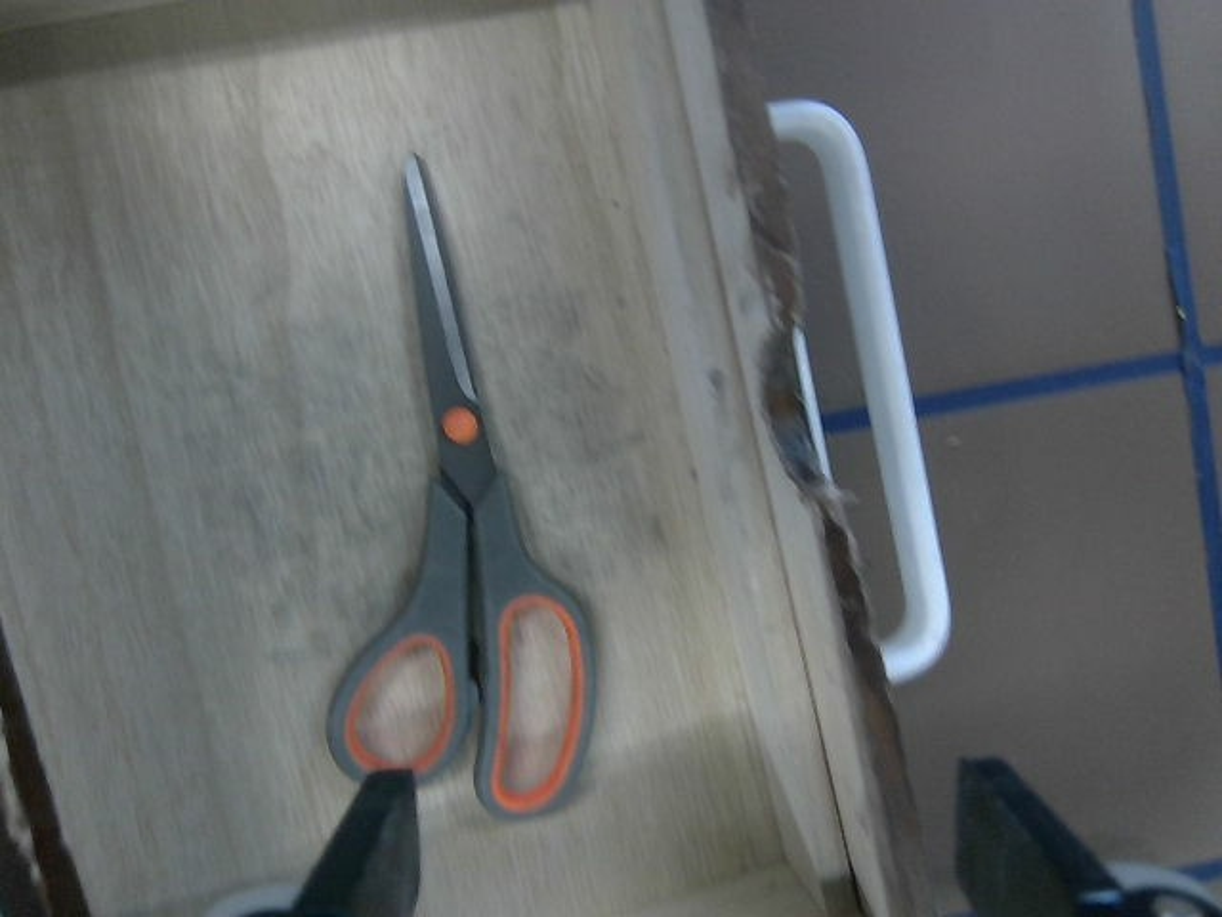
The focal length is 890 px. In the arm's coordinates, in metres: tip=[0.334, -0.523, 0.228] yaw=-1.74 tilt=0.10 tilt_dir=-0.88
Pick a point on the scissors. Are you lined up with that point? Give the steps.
Scissors: at (482, 583)
Where the gripper would land: (632, 638)
Offset right in the image ≈ -0.044 m
Offset up in the image ≈ 0.021 m
Image right, in the arm's axes = (cos(yaw), sin(yaw)) = (cos(-1.74), sin(-1.74)) = (-0.168, -0.986)
Image up, in the arm's axes = (-sin(yaw), cos(yaw)) = (0.986, -0.168)
Move = offset right × image right + offset up × image up = -0.044 × (-0.168, -0.986) + 0.021 × (0.986, -0.168) = (0.028, 0.040) m
New position = tip + move = (0.334, -0.523) + (0.028, 0.040) = (0.362, -0.483) m
Distance to move = √(0.028² + 0.040²) = 0.049 m
Lined up (within 0.02 m)? 0.049 ≥ 0.02, so no
